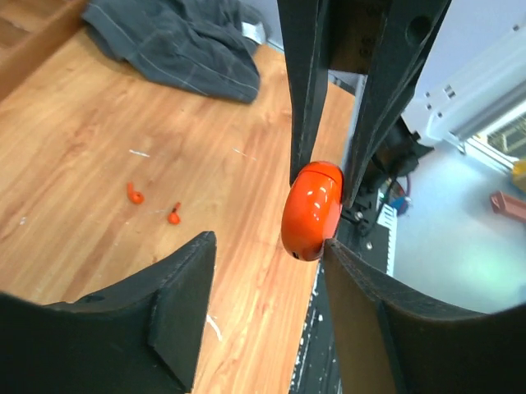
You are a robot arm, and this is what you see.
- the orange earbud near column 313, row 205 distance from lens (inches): 5.4
